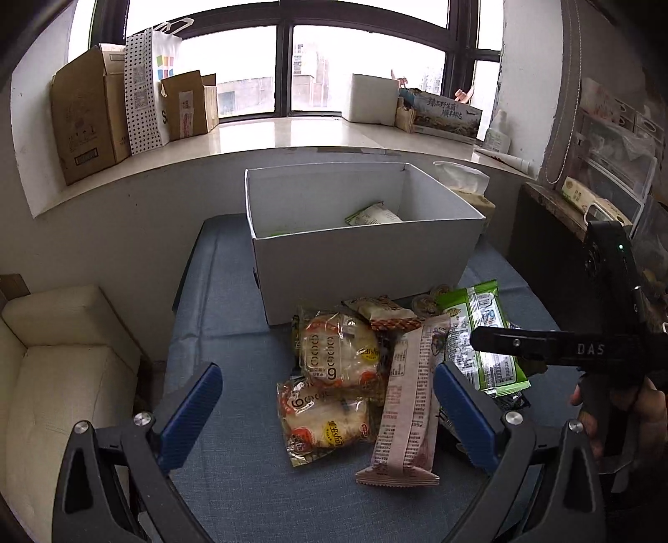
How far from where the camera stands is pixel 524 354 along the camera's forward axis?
0.127m

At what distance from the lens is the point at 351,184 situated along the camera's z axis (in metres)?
0.412

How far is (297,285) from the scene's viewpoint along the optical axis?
0.259 m

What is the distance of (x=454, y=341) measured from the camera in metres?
0.224

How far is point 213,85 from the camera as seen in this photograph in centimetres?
62.0

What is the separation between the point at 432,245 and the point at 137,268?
24.97 inches

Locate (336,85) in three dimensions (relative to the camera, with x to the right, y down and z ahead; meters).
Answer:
(0.028, -0.796, 0.766)

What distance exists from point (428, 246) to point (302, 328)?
0.169m

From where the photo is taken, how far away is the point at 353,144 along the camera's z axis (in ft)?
1.509

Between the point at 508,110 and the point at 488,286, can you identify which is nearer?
the point at 488,286

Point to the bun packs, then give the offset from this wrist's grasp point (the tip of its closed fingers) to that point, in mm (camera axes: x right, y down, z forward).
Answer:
[340,355], offset (10, 23, 91)

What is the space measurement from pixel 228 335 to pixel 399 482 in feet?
0.767

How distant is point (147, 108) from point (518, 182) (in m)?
1.068

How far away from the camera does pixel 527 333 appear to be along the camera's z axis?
0.427ft

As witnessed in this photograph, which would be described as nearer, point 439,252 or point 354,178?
point 439,252

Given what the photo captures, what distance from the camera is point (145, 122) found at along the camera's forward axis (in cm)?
46.0

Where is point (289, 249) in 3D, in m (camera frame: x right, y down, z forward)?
(-0.036, -0.036, 0.226)
